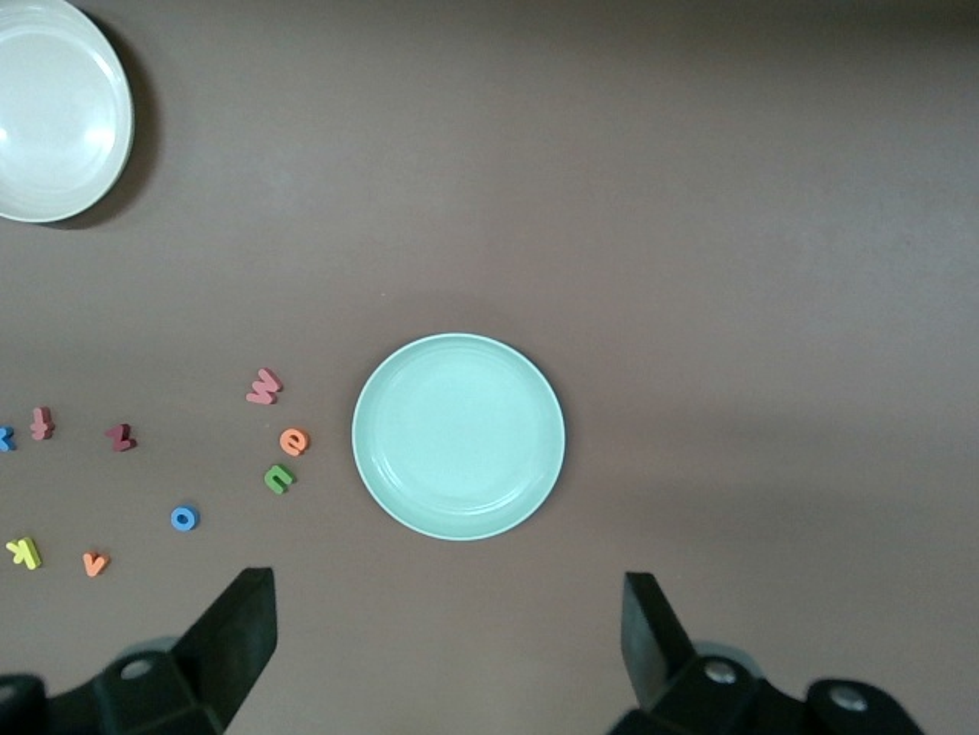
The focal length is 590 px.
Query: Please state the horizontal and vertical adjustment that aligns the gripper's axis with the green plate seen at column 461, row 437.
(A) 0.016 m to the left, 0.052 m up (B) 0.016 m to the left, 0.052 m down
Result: (B) 0.016 m to the left, 0.052 m down
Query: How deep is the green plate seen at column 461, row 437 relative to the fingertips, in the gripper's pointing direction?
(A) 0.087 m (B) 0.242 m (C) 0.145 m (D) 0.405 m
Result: (D) 0.405 m
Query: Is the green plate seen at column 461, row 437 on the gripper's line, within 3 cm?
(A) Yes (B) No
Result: (B) No
